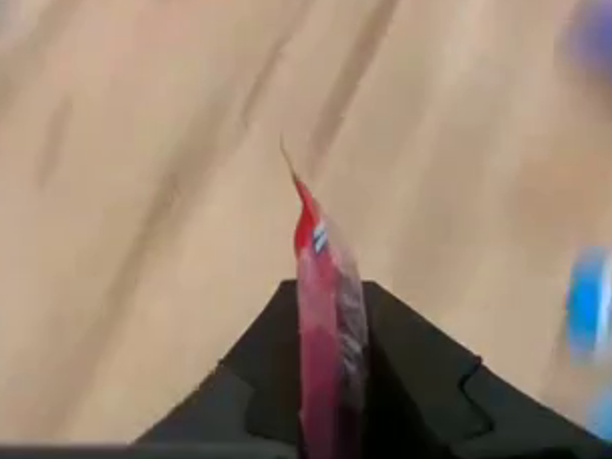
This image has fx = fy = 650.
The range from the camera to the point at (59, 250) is 30.6cm.
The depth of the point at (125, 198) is 31.6cm.
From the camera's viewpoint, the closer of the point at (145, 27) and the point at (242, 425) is the point at (242, 425).
